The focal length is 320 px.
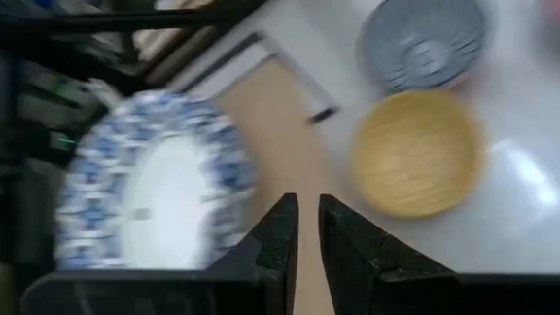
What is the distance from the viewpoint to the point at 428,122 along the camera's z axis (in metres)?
0.326

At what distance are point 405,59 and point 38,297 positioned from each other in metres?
0.398

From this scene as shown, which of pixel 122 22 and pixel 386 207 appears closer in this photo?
pixel 386 207

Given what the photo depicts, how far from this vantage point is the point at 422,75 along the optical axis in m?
0.353

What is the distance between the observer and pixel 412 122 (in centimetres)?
33.4

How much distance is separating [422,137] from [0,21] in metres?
0.499

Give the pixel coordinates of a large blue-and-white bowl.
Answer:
(154,181)

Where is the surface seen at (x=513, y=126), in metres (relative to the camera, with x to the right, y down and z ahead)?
(0.223, -0.029, 0.299)

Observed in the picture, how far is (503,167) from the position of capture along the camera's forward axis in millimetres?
296

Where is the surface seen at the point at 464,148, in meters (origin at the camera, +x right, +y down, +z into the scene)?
(0.178, -0.009, 0.305)

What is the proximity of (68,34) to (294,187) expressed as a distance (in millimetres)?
397

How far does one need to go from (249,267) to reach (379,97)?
0.359 m

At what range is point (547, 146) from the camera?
0.283 metres

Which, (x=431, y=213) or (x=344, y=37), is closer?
(x=431, y=213)

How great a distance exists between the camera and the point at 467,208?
0.996ft

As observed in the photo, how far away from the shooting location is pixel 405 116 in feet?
1.105

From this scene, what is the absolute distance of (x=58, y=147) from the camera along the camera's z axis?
0.608m

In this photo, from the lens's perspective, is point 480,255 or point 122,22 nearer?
point 480,255
